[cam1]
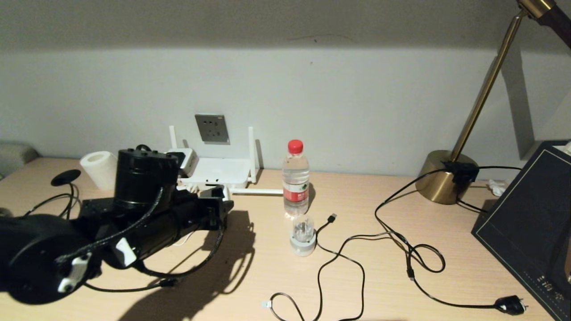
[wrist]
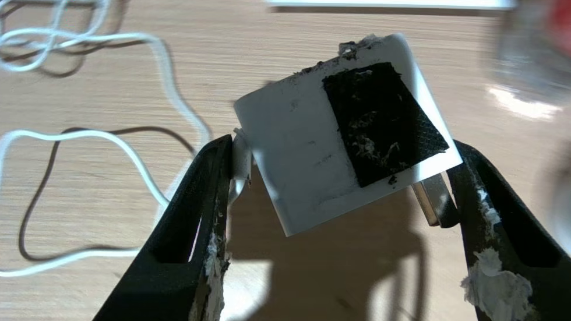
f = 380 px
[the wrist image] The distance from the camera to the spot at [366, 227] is 0.242m.
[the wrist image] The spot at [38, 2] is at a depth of 0.277m.
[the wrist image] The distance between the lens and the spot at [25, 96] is 0.266m.
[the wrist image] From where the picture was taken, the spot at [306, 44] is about 0.273m away.
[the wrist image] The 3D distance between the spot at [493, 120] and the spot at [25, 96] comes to 0.325m.
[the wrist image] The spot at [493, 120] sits 0.261m from the camera.
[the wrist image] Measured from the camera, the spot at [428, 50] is 0.275m away.
